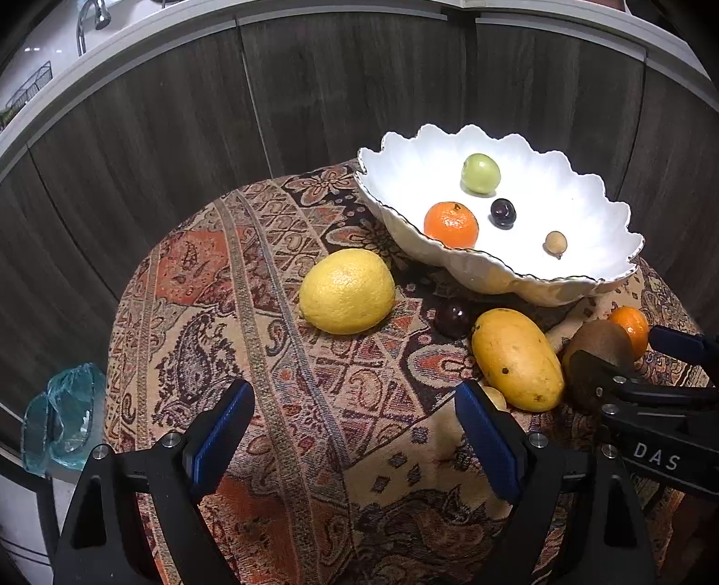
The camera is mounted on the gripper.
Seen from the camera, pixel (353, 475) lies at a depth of 12.9 centimetres.
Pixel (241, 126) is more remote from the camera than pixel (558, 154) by 10.8 centimetres.
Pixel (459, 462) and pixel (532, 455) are 8.2 centimetres apart.
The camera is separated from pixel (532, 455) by 6.1 centimetres.
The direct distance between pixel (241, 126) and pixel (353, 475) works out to 47.9 centimetres.
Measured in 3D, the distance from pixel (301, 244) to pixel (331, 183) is 12.6 centimetres.
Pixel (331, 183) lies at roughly 34.9 centimetres from the camera.
